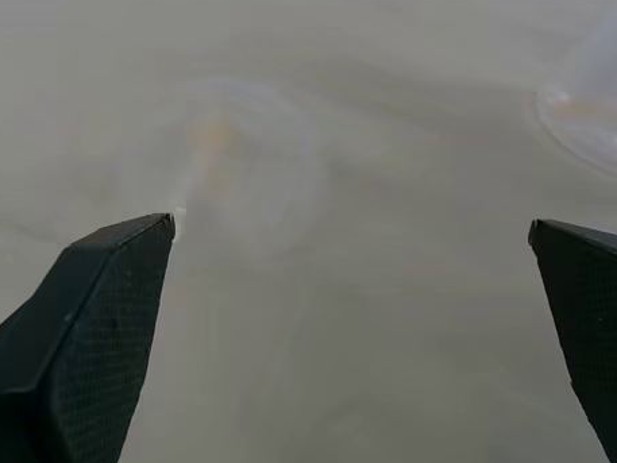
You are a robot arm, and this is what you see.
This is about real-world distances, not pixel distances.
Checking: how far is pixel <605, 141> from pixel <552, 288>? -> My estimate is 0.208 meters.
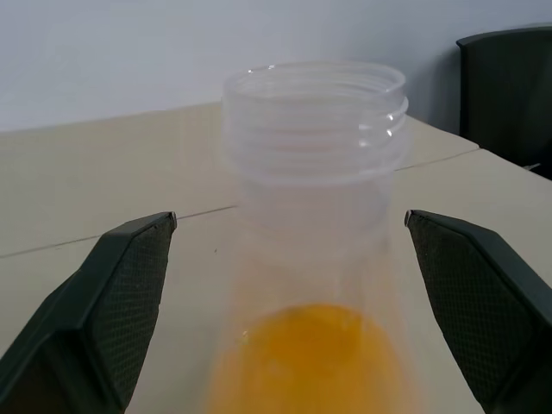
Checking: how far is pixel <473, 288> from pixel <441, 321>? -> My estimate is 0.016 meters.
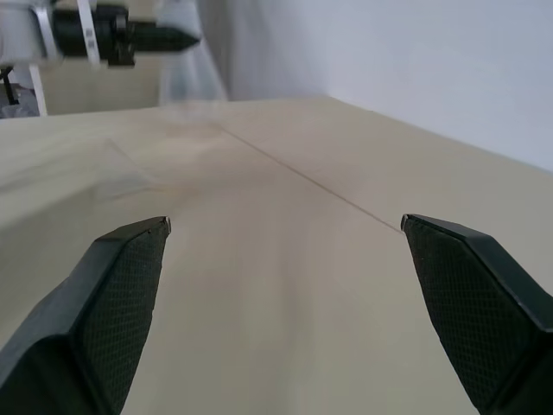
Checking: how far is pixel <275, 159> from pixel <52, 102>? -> My estimate is 0.719 meters.
